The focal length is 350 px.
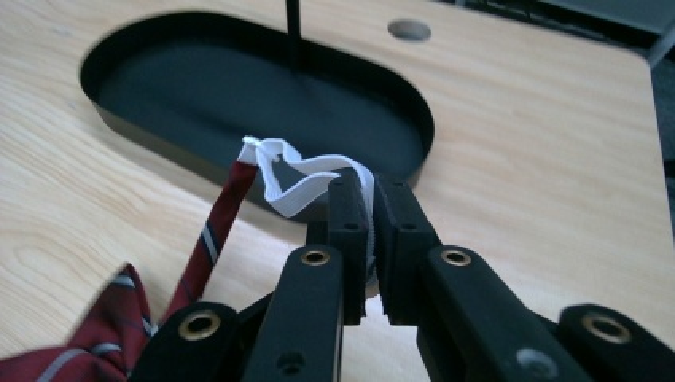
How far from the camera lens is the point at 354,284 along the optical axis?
8.0cm

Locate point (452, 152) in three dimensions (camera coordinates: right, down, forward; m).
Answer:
(0.093, -0.031, 0.278)

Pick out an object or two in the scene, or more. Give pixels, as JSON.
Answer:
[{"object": "elastic", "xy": [290, 175]}, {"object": "band", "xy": [217, 228]}, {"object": "bow tie", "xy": [96, 338]}]

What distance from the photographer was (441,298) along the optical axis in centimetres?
6.4

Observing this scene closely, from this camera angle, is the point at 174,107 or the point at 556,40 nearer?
the point at 174,107

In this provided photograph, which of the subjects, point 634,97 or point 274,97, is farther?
point 634,97

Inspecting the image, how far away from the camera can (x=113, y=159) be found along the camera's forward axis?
258 millimetres

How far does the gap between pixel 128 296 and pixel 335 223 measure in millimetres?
169

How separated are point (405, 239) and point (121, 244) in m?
0.209

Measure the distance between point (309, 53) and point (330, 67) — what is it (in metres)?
0.023

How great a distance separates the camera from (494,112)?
31.0 centimetres

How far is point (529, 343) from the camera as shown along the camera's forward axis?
0.050 meters

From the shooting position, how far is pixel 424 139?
27.0 cm

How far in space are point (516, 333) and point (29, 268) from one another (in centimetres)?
26.4

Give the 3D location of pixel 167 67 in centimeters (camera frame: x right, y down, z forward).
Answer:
(-16.0, -11.7, 32.6)

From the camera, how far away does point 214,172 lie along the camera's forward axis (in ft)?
0.767

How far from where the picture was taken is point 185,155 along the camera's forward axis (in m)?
0.234

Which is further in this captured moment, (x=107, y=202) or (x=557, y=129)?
(x=557, y=129)
